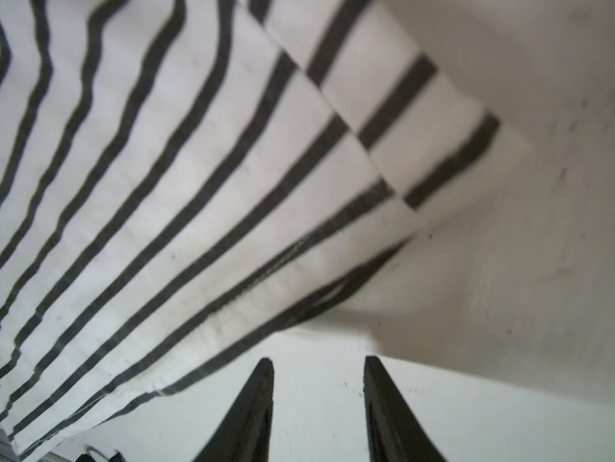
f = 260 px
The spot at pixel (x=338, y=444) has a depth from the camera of 12.9cm.
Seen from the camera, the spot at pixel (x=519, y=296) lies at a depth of 7.8cm.
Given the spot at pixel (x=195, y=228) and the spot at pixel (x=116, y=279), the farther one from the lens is the spot at pixel (x=116, y=279).
